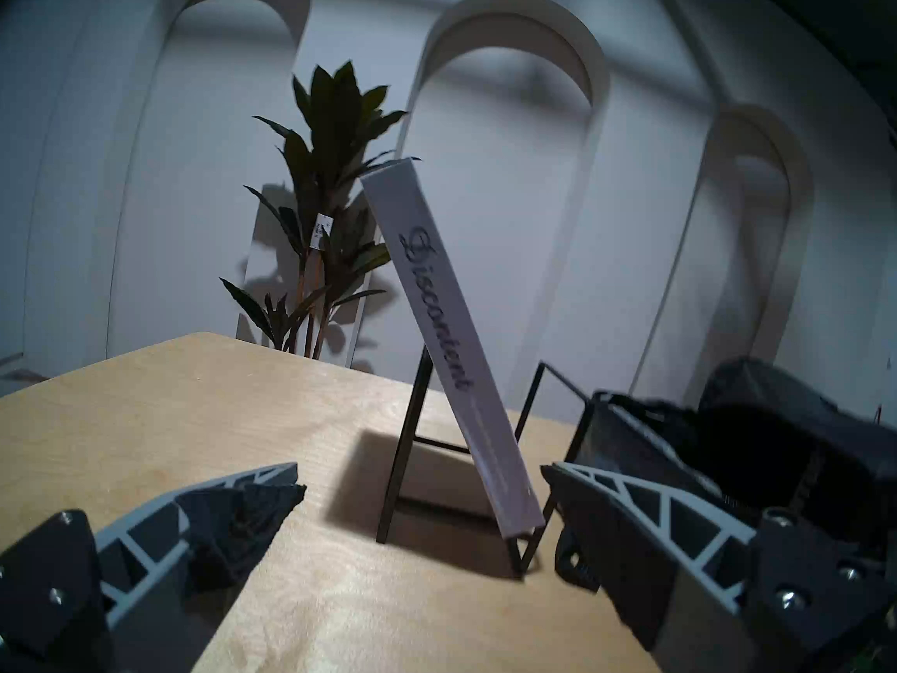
How wide must the gripper open to fit around the white book near (393, 191)? 3 cm
Could you tell me how long the white book near (393, 191) is in the real world? 24 cm
What is the depth value of the white book near (393, 191)? 20 cm
